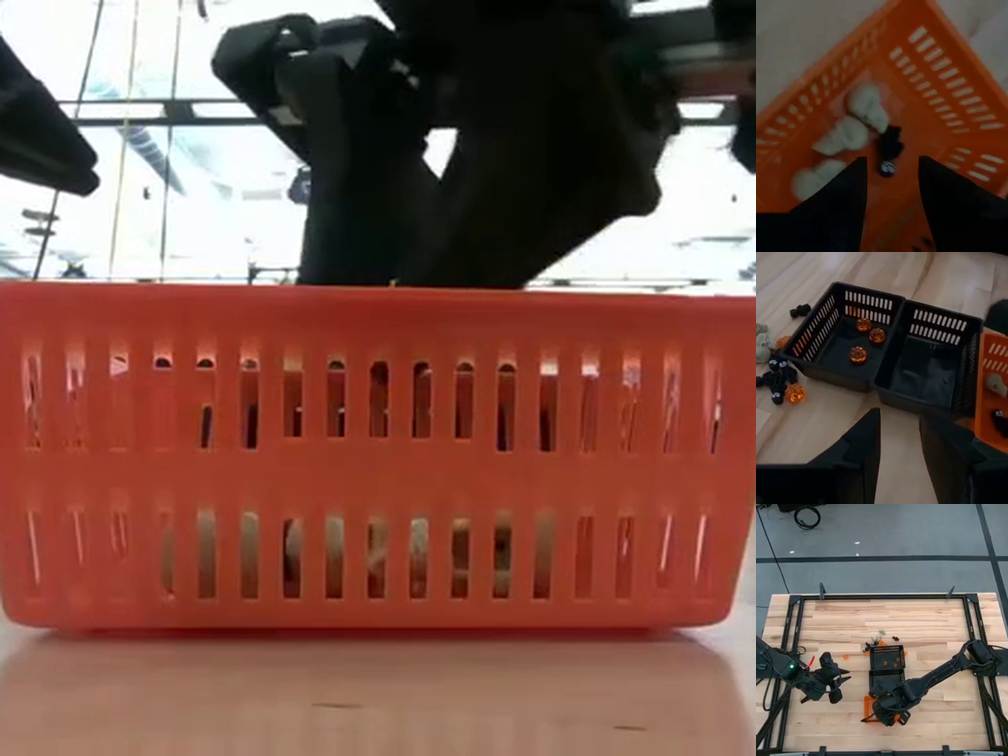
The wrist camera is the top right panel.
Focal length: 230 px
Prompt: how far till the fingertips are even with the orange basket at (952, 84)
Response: Approx. 3.9 centimetres.

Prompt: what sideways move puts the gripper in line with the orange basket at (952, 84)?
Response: For the orange basket at (952, 84): 3.8 centimetres right.

